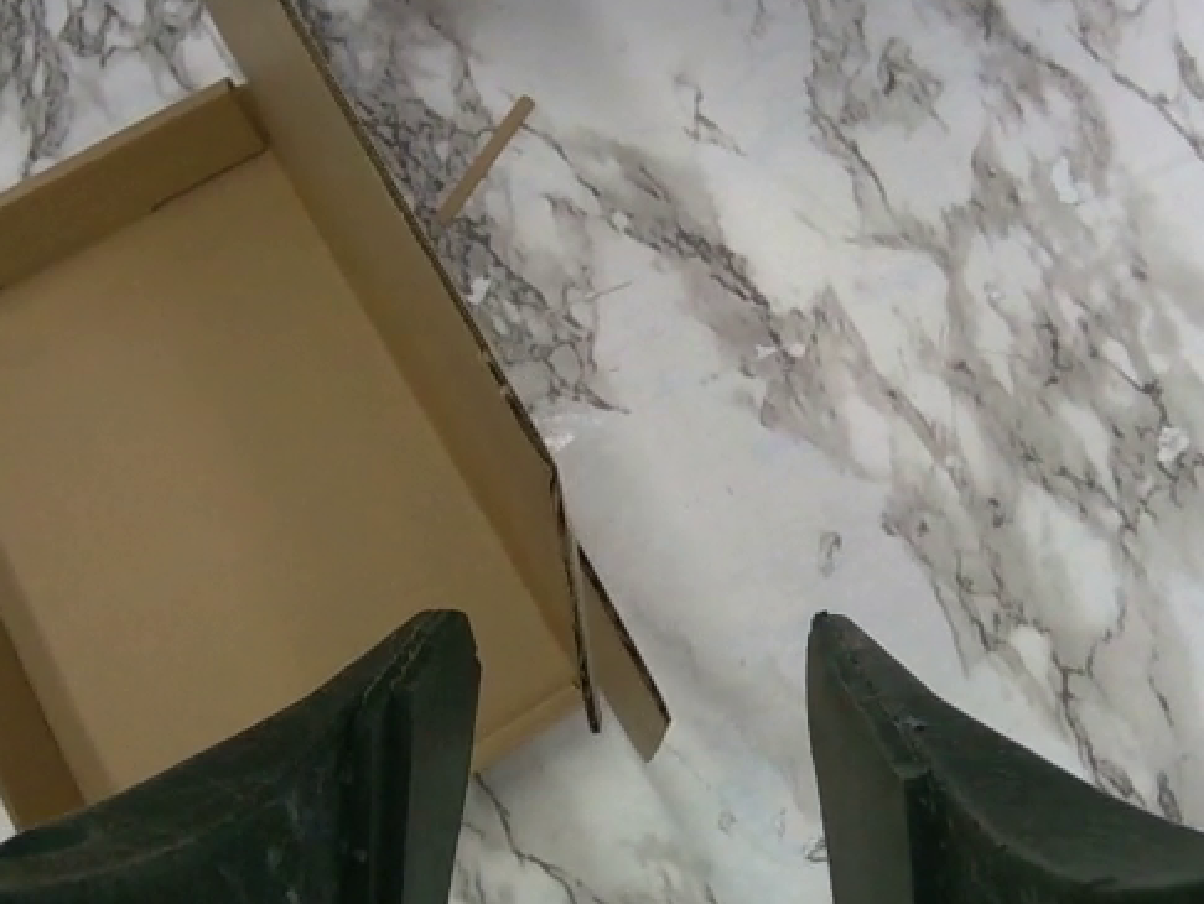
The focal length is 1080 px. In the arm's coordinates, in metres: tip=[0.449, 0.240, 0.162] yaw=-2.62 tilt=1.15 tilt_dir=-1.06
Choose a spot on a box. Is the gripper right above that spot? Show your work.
Box: at (199, 449)
Spot straight below the gripper: (648, 720)
Gap right in the picture ≈ -0.128 m
Gap up in the picture ≈ 0.076 m
Picture right, in the arm's axes = (cos(yaw), sin(yaw)) = (cos(-2.62), sin(-2.62)) = (-0.867, -0.498)
Picture up, in the arm's axes = (-sin(yaw), cos(yaw)) = (0.498, -0.867)
Move = gap right · picture right + gap up · picture up = -0.128 · (-0.867, -0.498) + 0.076 · (0.498, -0.867) = (0.149, -0.002) m
Target = tip + move = (0.449, 0.240) + (0.149, -0.002) = (0.598, 0.238) m
Length of the move = √(0.149² + (-0.002)²) = 0.149 m
Lined up (within 0.02 m)? 0.149 ≥ 0.02, so no
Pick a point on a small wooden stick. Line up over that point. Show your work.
Small wooden stick: at (511, 122)
Spot straight below the gripper: (648, 720)
Gap right in the picture ≈ -0.042 m
Gap up in the picture ≈ 0.181 m
Picture right, in the arm's axes = (cos(yaw), sin(yaw)) = (cos(-2.62), sin(-2.62)) = (-0.867, -0.498)
Picture up, in the arm's axes = (-sin(yaw), cos(yaw)) = (0.498, -0.867)
Move = gap right · picture right + gap up · picture up = -0.042 · (-0.867, -0.498) + 0.181 · (0.498, -0.867) = (0.127, -0.136) m
Target = tip + move = (0.449, 0.240) + (0.127, -0.136) = (0.576, 0.104) m
Length of the move = √(0.127² + (-0.136)²) = 0.186 m
Lined up to begin with (within 0.02 m)? 0.186 ≥ 0.02, so no
